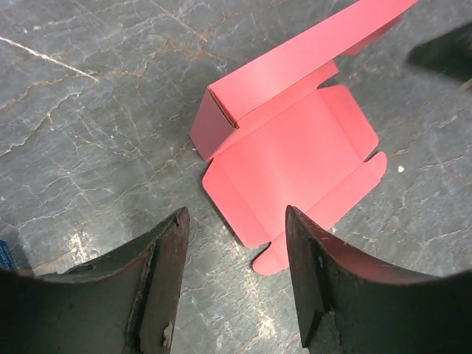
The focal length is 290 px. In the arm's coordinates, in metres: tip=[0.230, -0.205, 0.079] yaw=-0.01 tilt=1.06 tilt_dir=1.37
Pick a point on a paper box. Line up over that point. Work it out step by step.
Paper box: at (285, 140)
Going straight down, the gripper lands at: (208, 219)
Error right in the image: about 0.064 m
Error up in the image: about 0.065 m
Image right, in the arm's axes = (cos(yaw), sin(yaw)) = (cos(-0.01), sin(-0.01)) = (1.000, -0.010)
Image up, in the arm's axes = (-sin(yaw), cos(yaw)) = (0.010, 1.000)
Move = error right * image right + error up * image up = 0.064 * (1.000, -0.010) + 0.065 * (0.010, 1.000) = (0.065, 0.064) m
Target = tip + move = (0.230, -0.205) + (0.065, 0.064) = (0.295, -0.141) m
Distance to move = sqrt(0.065^2 + 0.064^2) = 0.091 m
Lined up already (within 0.02 m)? 0.091 >= 0.02, so no
